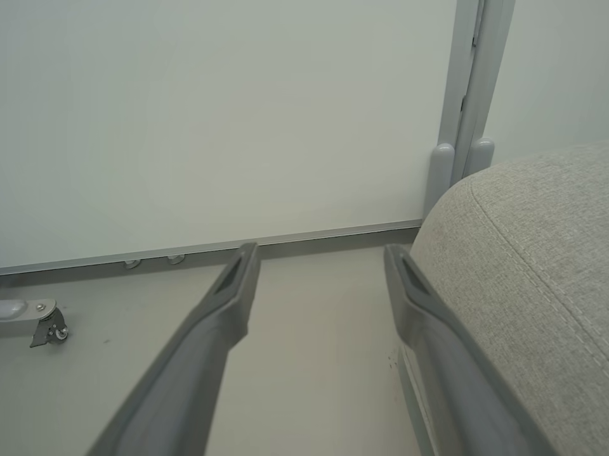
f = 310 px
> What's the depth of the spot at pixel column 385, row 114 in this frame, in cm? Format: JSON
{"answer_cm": 45.4}
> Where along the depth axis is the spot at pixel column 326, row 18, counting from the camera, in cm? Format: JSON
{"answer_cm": 38.2}
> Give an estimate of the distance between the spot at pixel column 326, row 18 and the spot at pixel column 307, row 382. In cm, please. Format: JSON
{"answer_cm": 48.4}
